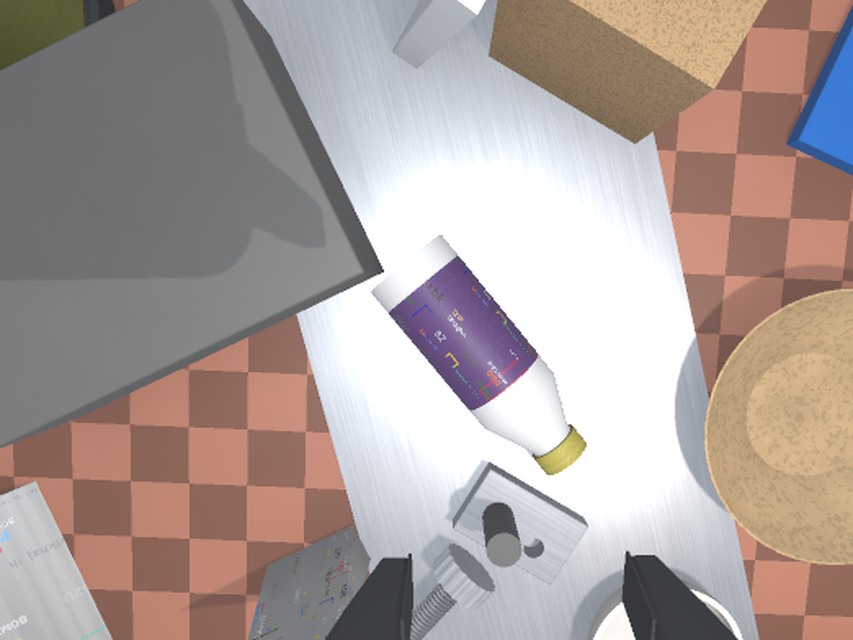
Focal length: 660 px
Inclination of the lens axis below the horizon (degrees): 85
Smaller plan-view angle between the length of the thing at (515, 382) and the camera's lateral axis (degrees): 50
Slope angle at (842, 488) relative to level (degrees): 43
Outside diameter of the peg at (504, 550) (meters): 0.019
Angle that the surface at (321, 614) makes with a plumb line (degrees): 13
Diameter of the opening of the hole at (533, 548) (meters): 0.013
